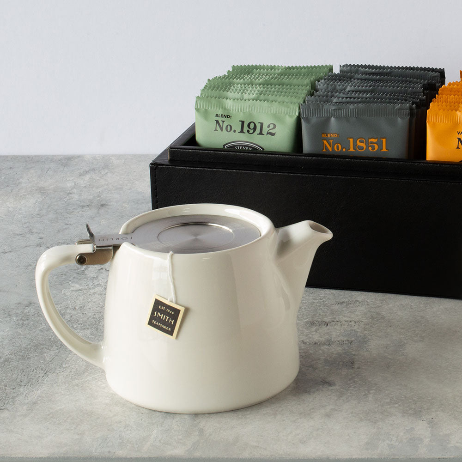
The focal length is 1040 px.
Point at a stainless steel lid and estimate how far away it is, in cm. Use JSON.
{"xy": [194, 234], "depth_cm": 64.7}
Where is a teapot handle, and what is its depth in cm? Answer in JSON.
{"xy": [51, 308], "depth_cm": 64.5}
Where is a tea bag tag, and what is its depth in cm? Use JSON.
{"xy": [165, 316], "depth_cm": 61.4}
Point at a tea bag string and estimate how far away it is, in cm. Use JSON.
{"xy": [171, 278], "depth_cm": 61.2}
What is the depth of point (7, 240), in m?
0.916
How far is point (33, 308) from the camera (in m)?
0.787
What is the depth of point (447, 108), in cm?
77.3
